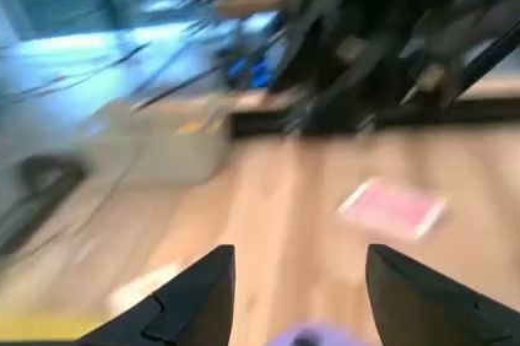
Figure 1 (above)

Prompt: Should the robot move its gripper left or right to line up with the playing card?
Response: Right

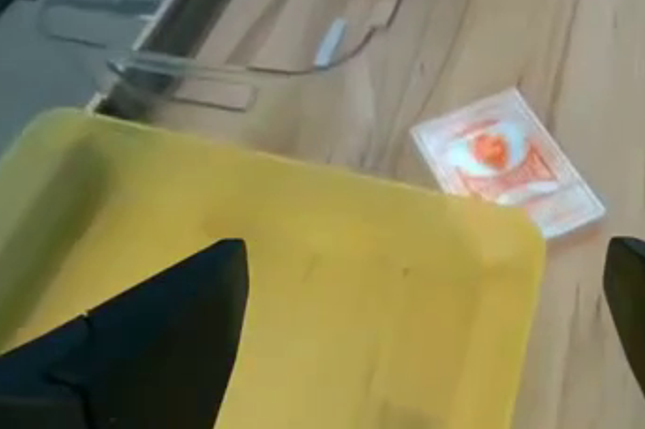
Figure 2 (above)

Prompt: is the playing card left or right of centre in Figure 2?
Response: Right

